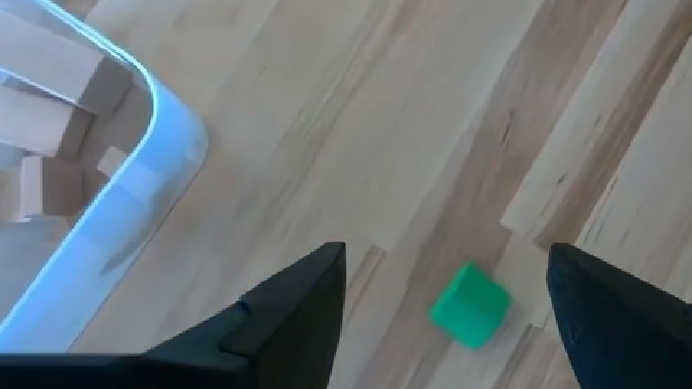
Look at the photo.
- What gripper opening do I need for the green cube located at <467, 307>?
A. 7 cm
B. 4 cm
- B
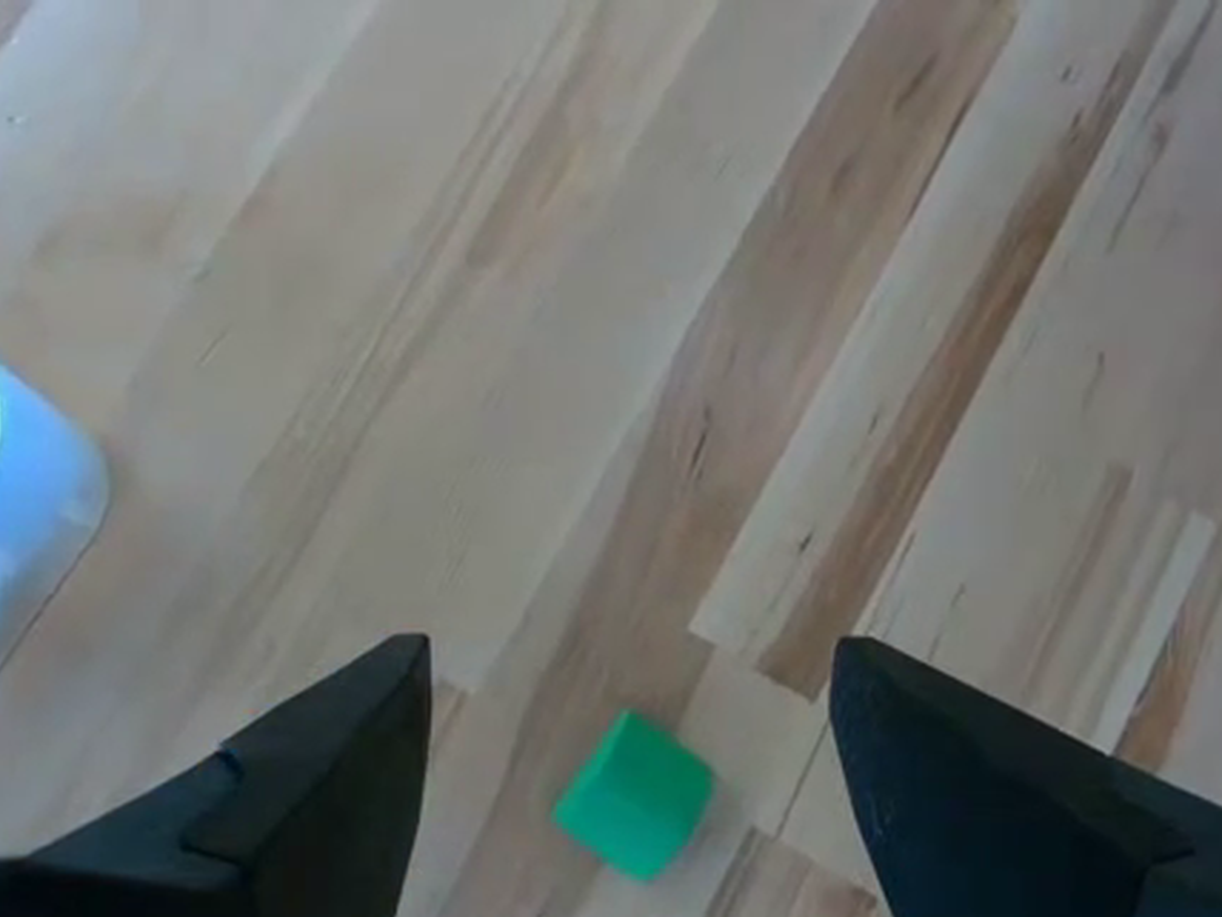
- What gripper opening do I need for the small green block located at <635, 792>?
A. 6 cm
B. 3 cm
- B
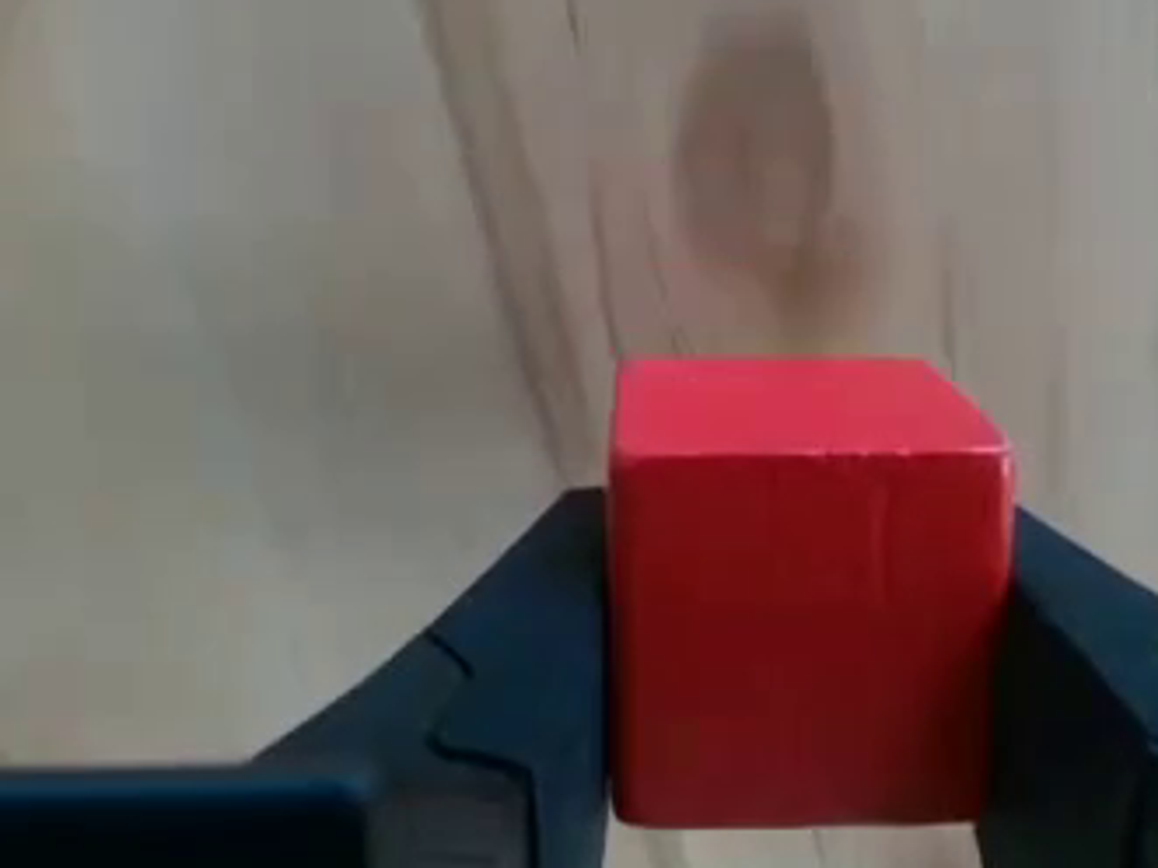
- What gripper opening do I need for the small red painted wooden cube located at <806, 586> in cm?
- 3 cm.
